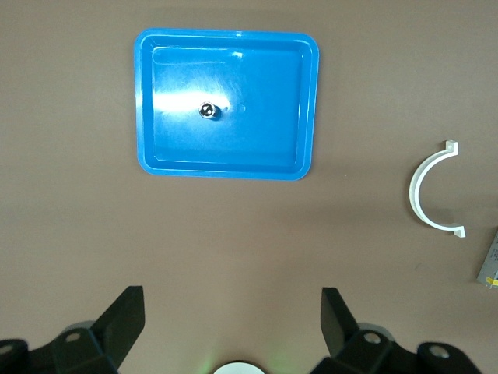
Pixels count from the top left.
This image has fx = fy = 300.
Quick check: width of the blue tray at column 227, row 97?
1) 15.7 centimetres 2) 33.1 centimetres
2)
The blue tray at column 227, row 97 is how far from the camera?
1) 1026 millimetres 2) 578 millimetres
2)
